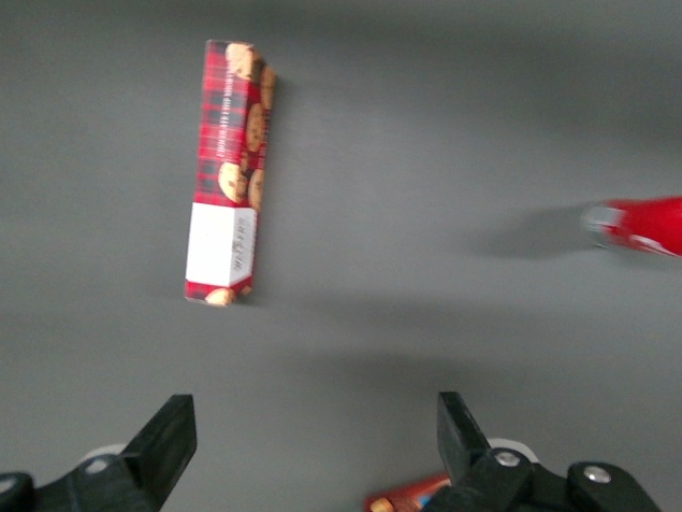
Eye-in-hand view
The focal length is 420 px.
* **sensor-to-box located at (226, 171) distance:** 0.39 m.
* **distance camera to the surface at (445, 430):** 0.13 m.
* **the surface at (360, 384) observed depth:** 0.49 m.
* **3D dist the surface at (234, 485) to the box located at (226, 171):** 0.38 m.
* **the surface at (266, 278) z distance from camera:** 0.48 m.
